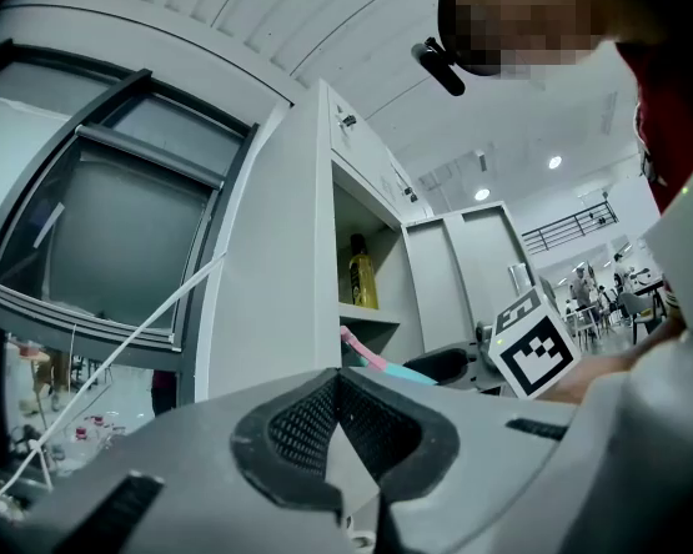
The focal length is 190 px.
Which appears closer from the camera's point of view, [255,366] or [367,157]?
[255,366]

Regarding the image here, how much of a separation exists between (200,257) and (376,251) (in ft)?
2.351

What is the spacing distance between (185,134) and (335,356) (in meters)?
1.582

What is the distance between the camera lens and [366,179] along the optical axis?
35.7 centimetres

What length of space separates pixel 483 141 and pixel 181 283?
101.92 inches

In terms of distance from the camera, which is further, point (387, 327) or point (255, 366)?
point (387, 327)

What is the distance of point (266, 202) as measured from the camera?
0.334m

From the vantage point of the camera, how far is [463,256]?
0.372m

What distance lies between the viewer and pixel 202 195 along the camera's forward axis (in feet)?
2.607

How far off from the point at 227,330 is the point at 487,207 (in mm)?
620

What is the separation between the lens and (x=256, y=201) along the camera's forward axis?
1.301 feet

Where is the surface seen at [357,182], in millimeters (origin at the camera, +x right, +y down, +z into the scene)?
(22, -172, 324)

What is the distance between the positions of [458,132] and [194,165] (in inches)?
86.76

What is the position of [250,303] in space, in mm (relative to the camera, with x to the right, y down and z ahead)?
(-143, 41, 260)

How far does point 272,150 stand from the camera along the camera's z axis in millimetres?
460

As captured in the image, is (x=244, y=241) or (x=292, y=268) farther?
(x=244, y=241)

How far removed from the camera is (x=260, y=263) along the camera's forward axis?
0.890 ft

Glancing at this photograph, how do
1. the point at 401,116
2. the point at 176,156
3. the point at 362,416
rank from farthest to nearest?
the point at 401,116 → the point at 176,156 → the point at 362,416

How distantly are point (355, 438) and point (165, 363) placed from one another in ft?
2.546

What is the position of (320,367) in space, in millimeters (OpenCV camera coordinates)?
(-21, 74, 143)

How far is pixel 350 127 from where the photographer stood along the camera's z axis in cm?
41.0

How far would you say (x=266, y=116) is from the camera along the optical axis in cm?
106.6

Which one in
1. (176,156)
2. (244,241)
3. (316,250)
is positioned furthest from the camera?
(176,156)
